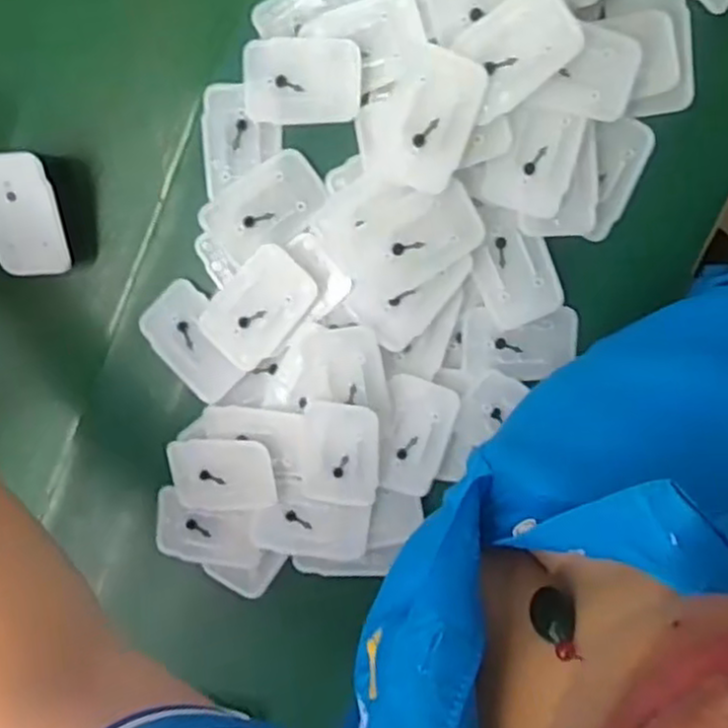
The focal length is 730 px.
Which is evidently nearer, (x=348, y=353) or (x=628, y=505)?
(x=628, y=505)

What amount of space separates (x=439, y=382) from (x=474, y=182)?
0.114 metres

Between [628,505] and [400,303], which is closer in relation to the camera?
[628,505]

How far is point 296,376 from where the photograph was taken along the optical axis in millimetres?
414

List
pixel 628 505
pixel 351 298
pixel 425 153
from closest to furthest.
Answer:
pixel 628 505, pixel 425 153, pixel 351 298

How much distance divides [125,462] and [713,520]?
0.393 metres

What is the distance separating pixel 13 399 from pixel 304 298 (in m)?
0.213

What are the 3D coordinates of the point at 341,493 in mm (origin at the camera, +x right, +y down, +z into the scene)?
(-12, 75, 429)

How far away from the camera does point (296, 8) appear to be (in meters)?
0.398

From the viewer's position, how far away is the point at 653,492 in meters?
0.189

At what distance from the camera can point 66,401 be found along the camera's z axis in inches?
19.45

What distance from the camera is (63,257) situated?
432 mm

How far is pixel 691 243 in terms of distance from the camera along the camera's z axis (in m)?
0.406

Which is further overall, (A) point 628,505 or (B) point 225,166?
(B) point 225,166

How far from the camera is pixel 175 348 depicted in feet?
1.450

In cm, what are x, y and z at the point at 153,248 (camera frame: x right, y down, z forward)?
(-12.5, -7.0, 44.2)

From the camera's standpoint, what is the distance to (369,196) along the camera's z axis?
38.9 centimetres

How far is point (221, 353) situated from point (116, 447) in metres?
0.107

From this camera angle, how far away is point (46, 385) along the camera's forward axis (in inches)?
19.31

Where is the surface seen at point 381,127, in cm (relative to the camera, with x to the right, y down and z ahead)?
(0.9, -12.4, 37.7)

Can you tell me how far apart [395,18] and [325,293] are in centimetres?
15.2

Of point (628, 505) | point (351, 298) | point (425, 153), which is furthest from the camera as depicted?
point (351, 298)

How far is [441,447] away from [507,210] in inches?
5.51
